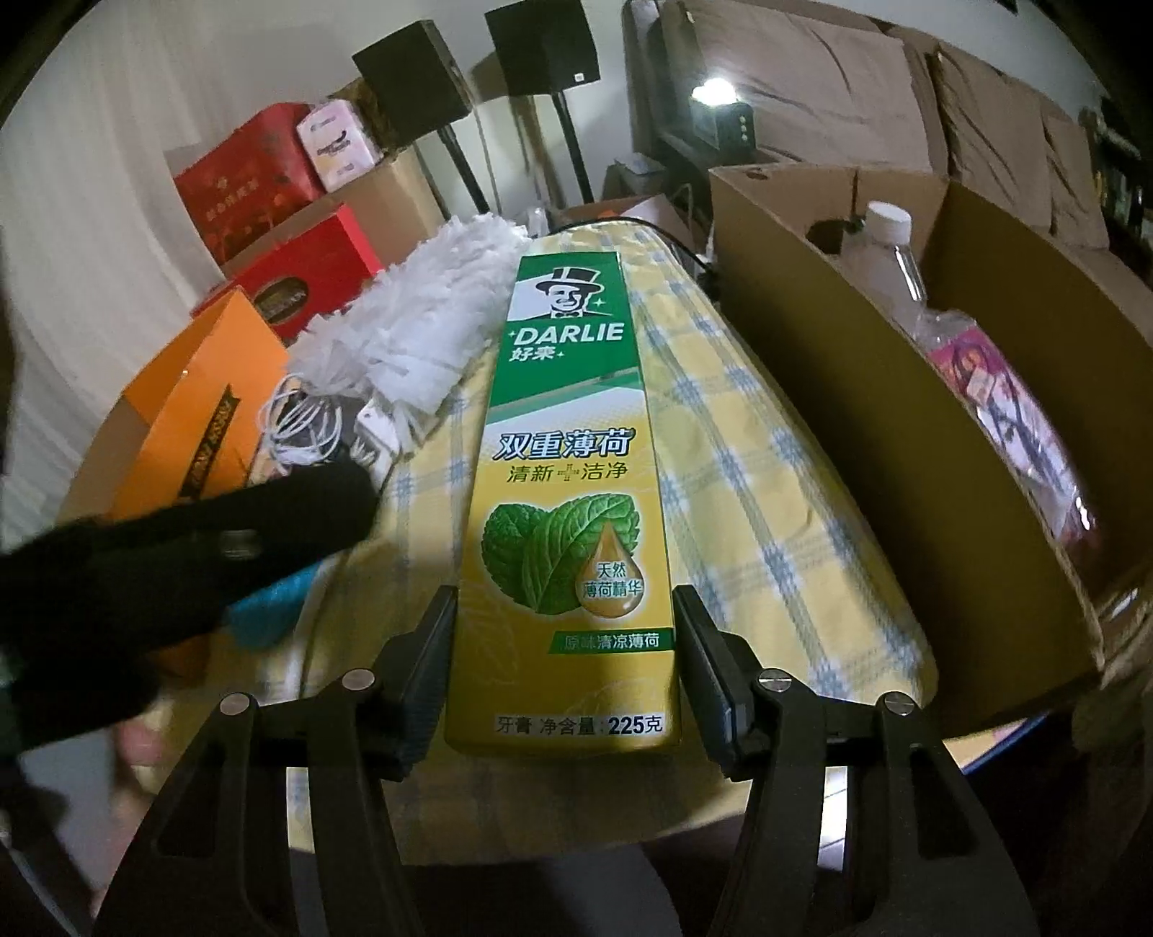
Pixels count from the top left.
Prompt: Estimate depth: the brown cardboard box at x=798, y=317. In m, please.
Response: About 0.189 meters.

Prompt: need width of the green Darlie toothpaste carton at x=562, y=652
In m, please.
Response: About 0.054 meters.

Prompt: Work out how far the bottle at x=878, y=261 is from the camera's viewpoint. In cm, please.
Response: About 19.4 centimeters.

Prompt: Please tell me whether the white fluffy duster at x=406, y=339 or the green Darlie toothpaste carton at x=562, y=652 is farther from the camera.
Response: The white fluffy duster.

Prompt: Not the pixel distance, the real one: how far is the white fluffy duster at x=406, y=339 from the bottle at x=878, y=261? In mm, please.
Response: About 273 millimeters.

